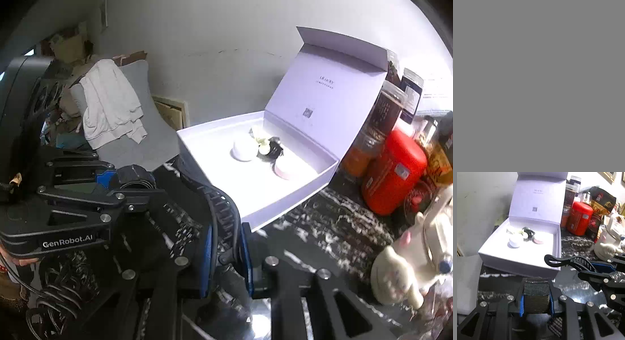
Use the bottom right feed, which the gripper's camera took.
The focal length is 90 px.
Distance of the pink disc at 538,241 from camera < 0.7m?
Yes.

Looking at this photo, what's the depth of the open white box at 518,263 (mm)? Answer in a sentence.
The camera is separated from the open white box at 518,263 by 209mm.

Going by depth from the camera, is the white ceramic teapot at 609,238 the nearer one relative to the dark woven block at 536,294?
No.

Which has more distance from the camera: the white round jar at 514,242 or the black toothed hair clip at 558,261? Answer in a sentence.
In terms of distance to the camera, between the black toothed hair clip at 558,261 and the white round jar at 514,242 the larger belongs to the white round jar.

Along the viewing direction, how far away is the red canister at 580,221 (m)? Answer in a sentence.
Along the camera's viewing axis, the red canister at 580,221 is 0.358m out.

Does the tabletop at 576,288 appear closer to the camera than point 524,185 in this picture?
Yes.

